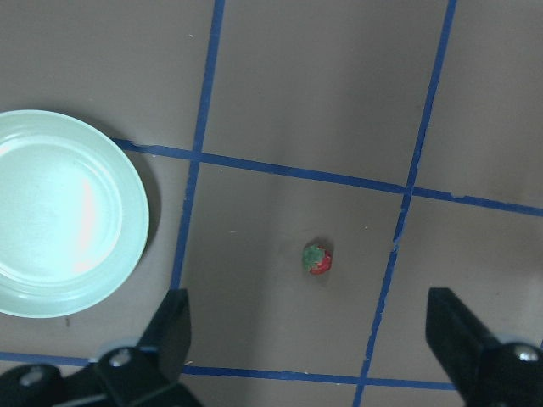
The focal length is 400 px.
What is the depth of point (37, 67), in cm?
31.8
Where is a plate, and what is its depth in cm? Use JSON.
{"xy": [74, 209], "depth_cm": 35.3}
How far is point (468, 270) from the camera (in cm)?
43.2
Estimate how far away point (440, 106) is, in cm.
38.3
